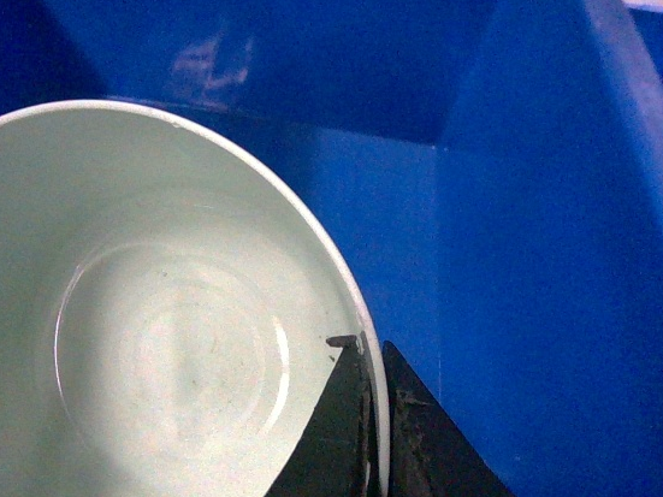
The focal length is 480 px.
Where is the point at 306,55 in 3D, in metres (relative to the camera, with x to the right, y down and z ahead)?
(-0.017, -0.131, 0.326)

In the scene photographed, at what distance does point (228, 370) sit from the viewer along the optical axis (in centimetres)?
13.1

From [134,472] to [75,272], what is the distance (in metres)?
0.057

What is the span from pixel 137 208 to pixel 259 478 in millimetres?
76

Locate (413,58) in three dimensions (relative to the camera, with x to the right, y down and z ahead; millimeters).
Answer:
(54, -126, 317)

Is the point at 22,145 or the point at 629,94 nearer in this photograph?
the point at 22,145

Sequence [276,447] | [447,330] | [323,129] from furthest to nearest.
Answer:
[323,129]
[447,330]
[276,447]

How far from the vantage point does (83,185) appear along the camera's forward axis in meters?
0.115

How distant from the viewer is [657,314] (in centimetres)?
11.8

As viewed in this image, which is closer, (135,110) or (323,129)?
(135,110)

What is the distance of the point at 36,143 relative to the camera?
9.6cm

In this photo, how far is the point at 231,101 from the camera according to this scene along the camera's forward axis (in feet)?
1.190

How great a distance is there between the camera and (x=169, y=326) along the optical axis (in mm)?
134

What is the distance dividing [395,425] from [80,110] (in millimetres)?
79

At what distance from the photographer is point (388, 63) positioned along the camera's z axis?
32.3 cm

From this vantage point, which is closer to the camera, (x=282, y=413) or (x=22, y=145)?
(x=22, y=145)

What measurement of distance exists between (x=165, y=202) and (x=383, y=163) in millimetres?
245

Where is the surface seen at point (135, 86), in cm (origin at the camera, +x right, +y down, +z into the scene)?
(-14.8, -12.3, 35.9)

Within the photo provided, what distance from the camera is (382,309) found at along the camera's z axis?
0.287 m

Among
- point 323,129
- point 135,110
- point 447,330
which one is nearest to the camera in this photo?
point 135,110

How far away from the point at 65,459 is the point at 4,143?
0.087 m

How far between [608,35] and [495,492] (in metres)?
0.162

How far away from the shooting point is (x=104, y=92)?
1.178 ft
